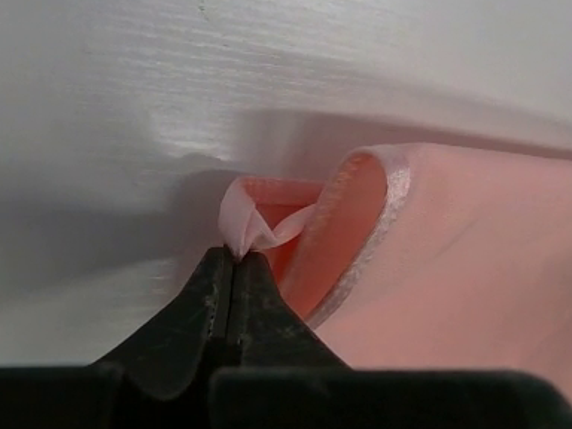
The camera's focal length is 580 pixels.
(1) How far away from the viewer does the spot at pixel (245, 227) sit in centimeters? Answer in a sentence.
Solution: It's roughly 14.2 cm from the lens.
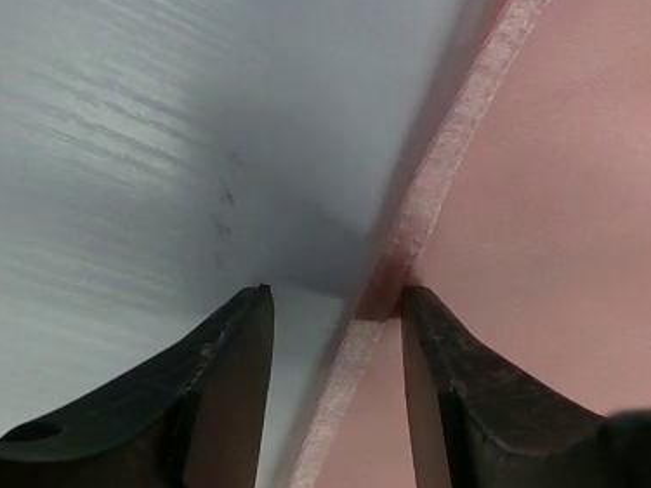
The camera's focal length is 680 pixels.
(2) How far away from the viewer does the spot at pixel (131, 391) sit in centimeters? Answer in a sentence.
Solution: It's roughly 9.0 cm from the lens.
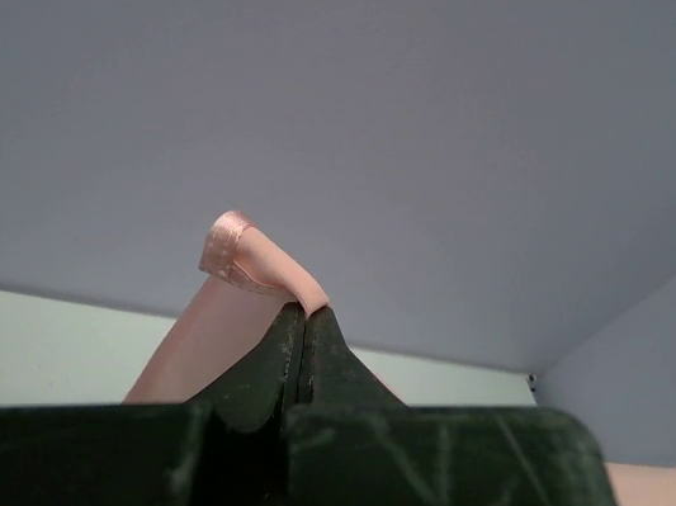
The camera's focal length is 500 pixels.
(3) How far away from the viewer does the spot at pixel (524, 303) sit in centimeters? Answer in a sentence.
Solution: It's roughly 90.2 cm from the lens.
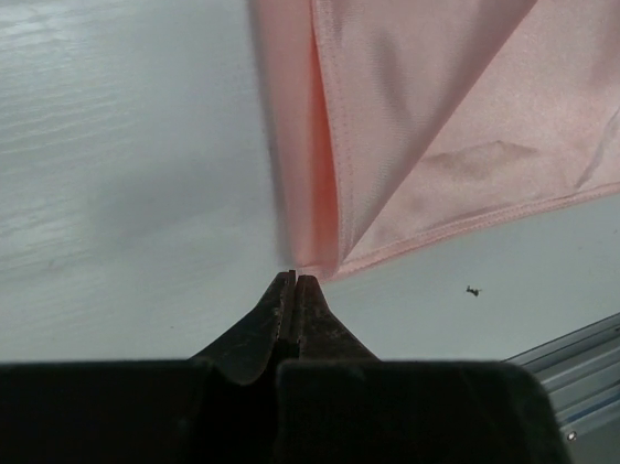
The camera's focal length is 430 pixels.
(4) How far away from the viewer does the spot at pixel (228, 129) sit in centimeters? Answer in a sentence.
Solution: It's roughly 17.6 cm from the lens.
